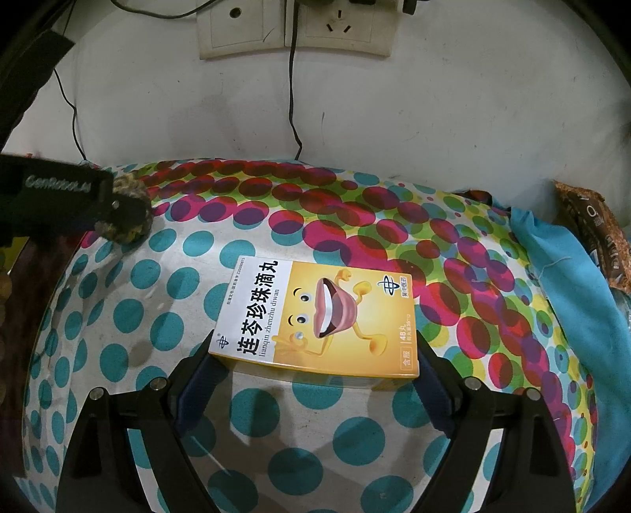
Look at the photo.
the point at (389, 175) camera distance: 21.9 cm
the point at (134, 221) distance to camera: 13.1 cm
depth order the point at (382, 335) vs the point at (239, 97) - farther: the point at (239, 97)
